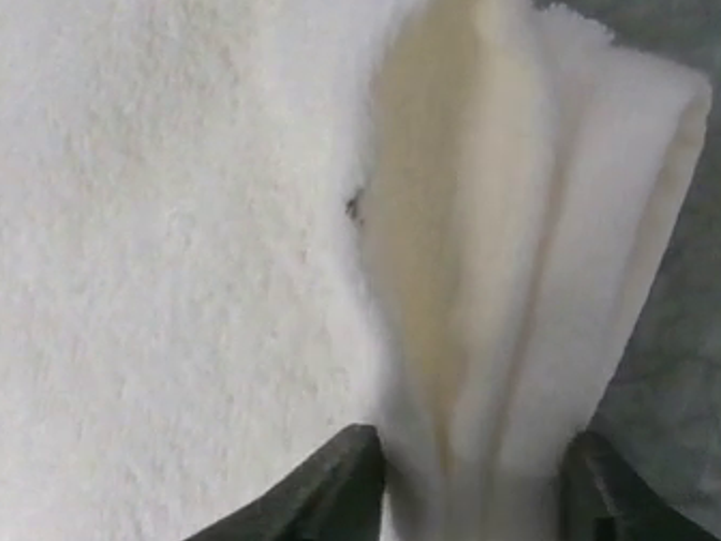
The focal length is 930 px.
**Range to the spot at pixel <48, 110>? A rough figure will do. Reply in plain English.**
Estimated at 163 millimetres.

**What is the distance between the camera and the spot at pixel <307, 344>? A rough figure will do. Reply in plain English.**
Approximately 151 millimetres.

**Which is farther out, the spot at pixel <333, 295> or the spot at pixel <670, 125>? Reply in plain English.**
The more distant is the spot at pixel <333, 295>.

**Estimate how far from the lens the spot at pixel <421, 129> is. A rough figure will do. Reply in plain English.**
120 millimetres or so.

